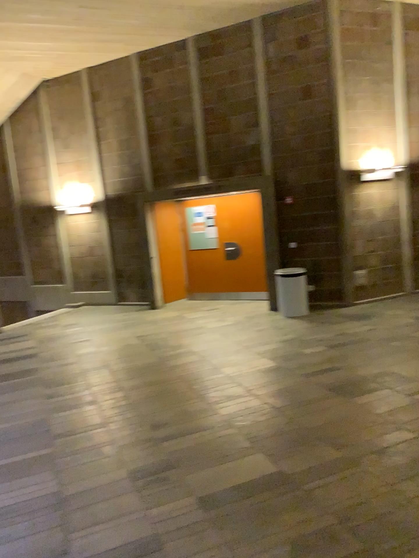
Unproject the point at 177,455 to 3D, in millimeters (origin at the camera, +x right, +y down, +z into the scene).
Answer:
(-228, 1312, 3324)

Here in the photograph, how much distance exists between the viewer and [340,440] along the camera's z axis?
3312 mm

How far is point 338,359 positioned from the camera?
495 centimetres

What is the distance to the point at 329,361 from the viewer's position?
4918mm

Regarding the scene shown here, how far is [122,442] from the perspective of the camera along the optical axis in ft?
11.8

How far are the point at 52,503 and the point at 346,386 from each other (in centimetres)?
267

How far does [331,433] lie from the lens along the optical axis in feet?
11.2

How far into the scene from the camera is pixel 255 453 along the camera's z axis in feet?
10.7

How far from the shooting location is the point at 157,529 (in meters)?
2.58

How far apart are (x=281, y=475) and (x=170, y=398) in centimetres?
166

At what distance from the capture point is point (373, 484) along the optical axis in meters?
2.77

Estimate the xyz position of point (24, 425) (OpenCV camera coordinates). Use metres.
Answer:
(-1.62, 1.34, 4.07)

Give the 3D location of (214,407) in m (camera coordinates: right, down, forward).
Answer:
(0.05, 1.19, 4.09)

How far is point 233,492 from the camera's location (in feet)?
9.27
